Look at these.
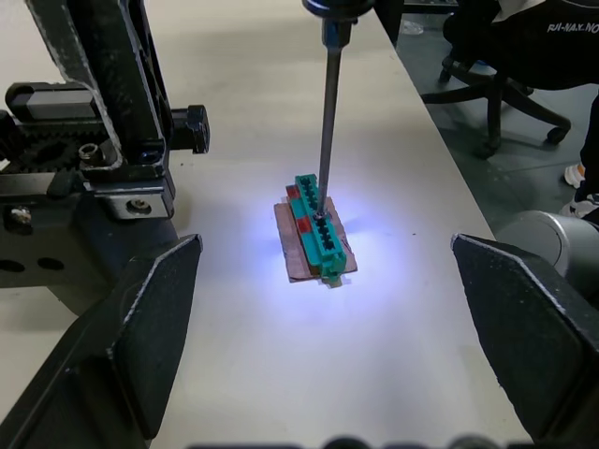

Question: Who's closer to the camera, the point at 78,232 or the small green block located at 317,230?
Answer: the point at 78,232

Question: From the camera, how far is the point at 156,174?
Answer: 87 millimeters

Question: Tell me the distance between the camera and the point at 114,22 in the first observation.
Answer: 67 millimeters

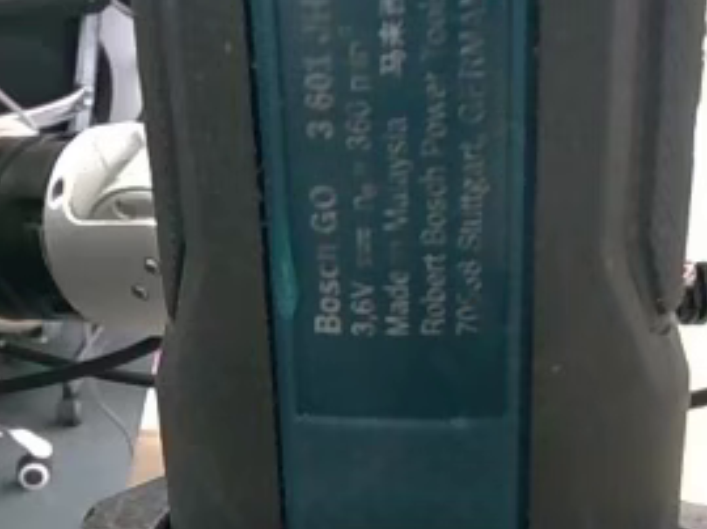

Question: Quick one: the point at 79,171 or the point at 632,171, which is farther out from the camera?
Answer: the point at 79,171

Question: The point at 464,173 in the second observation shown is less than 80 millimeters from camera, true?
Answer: yes

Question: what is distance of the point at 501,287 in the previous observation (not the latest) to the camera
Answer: 79 millimeters

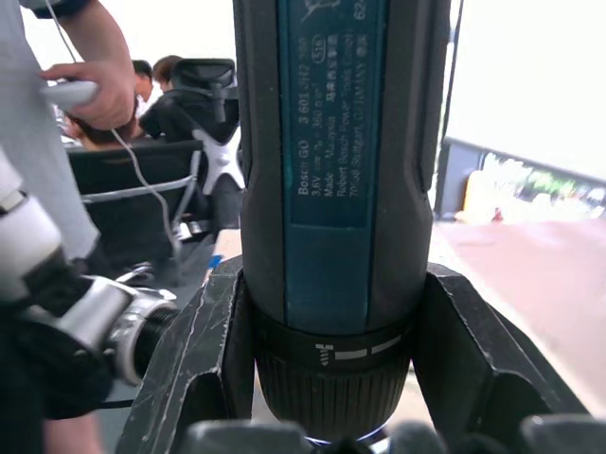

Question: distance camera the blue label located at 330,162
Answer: 60 millimeters

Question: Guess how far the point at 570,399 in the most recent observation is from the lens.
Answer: 55 millimeters

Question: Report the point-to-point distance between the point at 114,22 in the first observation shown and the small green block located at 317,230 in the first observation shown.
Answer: 102 millimeters

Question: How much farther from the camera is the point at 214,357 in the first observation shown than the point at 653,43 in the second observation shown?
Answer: 67 millimeters

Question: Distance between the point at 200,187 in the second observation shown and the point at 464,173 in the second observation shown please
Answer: 16 millimeters

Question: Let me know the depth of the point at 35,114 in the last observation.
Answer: 507 millimeters

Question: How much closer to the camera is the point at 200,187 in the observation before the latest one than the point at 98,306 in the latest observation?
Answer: 207 millimeters

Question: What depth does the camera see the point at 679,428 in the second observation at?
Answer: 69 millimeters

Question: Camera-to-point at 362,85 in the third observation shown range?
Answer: 57 millimeters

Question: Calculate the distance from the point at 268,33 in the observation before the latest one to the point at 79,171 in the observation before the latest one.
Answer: 238 millimeters

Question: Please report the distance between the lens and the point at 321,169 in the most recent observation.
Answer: 60 millimeters

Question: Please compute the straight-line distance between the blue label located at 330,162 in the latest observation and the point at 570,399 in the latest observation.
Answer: 51 millimeters

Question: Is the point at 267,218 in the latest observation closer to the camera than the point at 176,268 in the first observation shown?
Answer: yes

